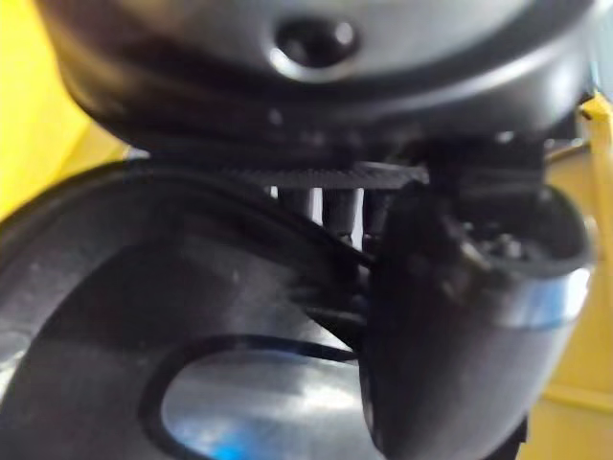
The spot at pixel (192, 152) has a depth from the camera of 5.7cm.
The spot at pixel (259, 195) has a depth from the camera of 6.6cm.
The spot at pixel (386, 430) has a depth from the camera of 6.0cm.
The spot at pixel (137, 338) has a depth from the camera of 6.4cm.
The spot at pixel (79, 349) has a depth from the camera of 6.1cm.
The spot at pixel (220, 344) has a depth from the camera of 6.7cm.
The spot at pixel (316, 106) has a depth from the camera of 4.7cm.
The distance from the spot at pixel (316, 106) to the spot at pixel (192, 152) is 2.7cm.
